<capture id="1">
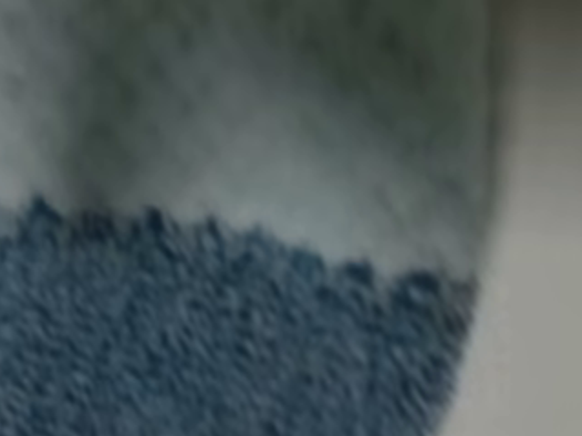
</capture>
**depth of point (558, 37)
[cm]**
Roughly 16.4 centimeters.

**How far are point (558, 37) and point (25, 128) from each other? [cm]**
8.3 centimeters or so.

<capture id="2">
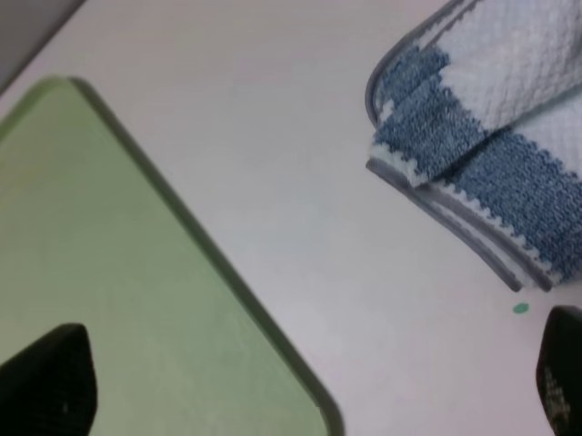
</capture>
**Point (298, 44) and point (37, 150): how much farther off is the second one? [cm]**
Looks like 9.3 centimeters.

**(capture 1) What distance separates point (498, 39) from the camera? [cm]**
That's 16.5 centimeters.

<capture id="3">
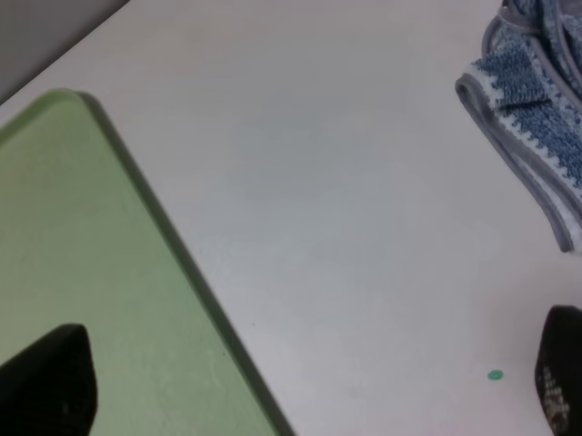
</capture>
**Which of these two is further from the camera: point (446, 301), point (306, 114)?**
Point (306, 114) lies farther out.

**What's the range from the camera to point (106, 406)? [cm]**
Roughly 42.6 centimeters from the viewpoint.

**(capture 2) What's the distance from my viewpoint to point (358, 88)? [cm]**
Somewhere near 39.6 centimeters.

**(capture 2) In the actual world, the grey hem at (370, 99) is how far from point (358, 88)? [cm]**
Around 1.3 centimeters, point to point.

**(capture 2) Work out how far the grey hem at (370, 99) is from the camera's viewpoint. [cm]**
I'd estimate 39.0 centimeters.

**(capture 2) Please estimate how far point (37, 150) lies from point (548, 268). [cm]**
Close to 43.5 centimeters.

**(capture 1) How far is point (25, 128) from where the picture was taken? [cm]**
It's roughly 17.7 centimeters from the lens.

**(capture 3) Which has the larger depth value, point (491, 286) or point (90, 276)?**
Looks like point (90, 276).

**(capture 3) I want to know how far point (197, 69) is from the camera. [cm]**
It's about 47.4 centimeters away.

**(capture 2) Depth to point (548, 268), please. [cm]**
I'd estimate 30.6 centimeters.

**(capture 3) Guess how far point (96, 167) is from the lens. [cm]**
Its depth is about 48.5 centimeters.

